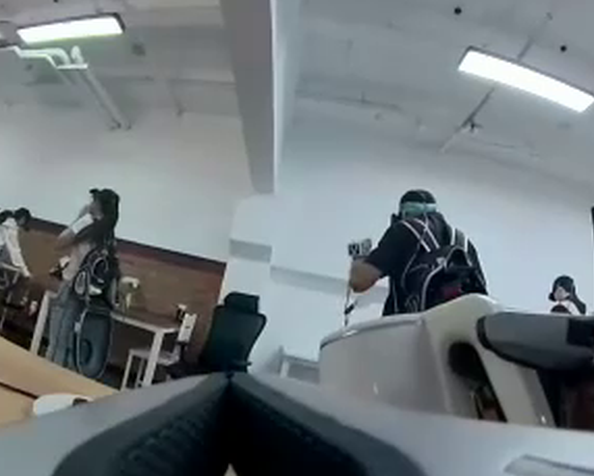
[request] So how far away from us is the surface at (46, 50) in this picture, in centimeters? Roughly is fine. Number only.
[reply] 210
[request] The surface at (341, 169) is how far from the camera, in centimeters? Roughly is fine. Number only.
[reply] 351
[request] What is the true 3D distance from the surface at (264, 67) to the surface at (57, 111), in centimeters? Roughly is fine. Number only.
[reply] 394
